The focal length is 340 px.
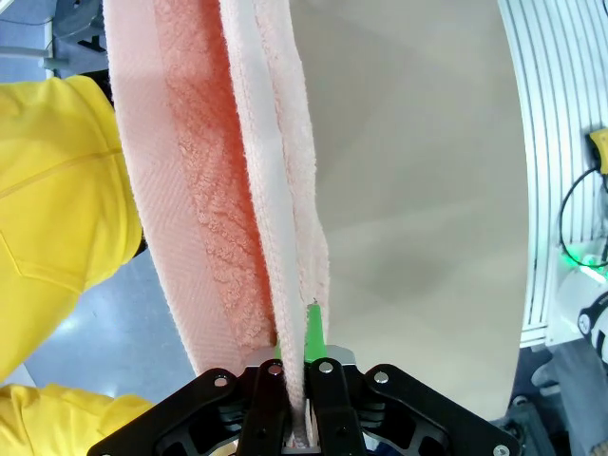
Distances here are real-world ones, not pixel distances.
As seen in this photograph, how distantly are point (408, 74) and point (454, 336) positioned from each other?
41.1 cm

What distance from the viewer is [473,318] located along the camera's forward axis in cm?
50.0

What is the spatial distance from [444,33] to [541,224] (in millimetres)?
420

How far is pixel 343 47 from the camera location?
41.9 cm

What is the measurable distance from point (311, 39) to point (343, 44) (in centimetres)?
4.5

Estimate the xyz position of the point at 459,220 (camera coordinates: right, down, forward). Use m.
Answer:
(0.224, -0.018, 0.461)

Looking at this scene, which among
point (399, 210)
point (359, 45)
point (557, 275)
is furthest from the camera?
point (557, 275)

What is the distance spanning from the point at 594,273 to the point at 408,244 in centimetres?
44.5

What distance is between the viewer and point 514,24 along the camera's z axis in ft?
1.530

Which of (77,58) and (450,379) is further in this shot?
(77,58)

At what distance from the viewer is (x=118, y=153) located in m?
0.491

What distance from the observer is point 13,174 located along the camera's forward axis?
31.9 cm

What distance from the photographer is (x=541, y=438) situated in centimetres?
127.3

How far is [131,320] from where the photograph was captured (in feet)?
5.705

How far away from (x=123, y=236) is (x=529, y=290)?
0.796m

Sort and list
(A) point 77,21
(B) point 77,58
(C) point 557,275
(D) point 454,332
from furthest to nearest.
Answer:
(B) point 77,58 > (A) point 77,21 > (C) point 557,275 > (D) point 454,332

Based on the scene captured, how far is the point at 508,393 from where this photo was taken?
53.4cm

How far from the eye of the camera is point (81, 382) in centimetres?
205.1

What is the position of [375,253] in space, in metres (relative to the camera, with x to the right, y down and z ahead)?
(0.106, 0.029, 0.496)

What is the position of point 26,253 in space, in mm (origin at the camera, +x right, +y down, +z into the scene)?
(-353, 25, 338)

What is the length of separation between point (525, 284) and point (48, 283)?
70.8cm

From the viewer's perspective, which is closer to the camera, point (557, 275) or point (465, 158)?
point (465, 158)
